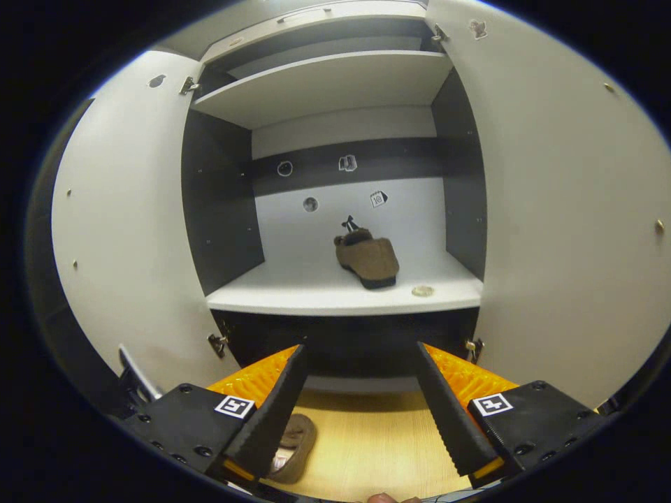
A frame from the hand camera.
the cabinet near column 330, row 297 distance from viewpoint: 33.7 cm
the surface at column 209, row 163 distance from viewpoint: 39.0 cm
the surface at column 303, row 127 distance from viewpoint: 51.0 cm
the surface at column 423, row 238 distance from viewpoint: 52.9 cm
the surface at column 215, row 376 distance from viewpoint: 32.3 cm
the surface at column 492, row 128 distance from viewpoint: 17.4 cm
